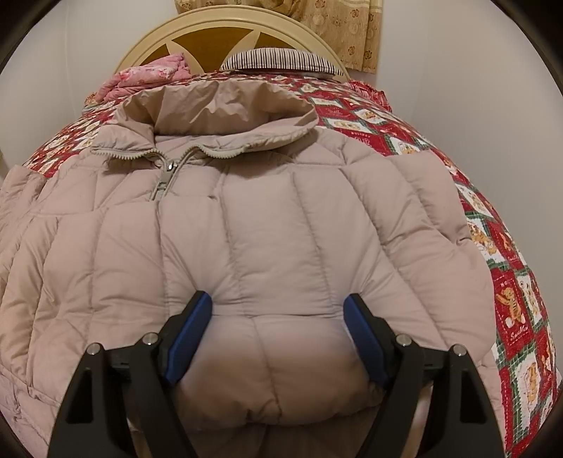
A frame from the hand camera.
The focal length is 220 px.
Farther one, the point at [445, 150] or the point at [287, 305]?
[a] the point at [445, 150]
[b] the point at [287, 305]
Answer:
[a] the point at [445, 150]
Farther one, the point at [349, 110] or the point at [360, 329]?
[a] the point at [349, 110]
[b] the point at [360, 329]
Answer:
[a] the point at [349, 110]
How far is the point at [242, 282] from me, looking through this camera?
[a] 10 cm
[b] 5 cm
Answer:
[a] 10 cm
How far from the camera would you say the point at [320, 291] is?
[a] 10 cm
[b] 6 cm
Answer:
[a] 10 cm
Say the depth of the point at [399, 318].
[a] 16 cm
[b] 8 cm
Answer:
[b] 8 cm
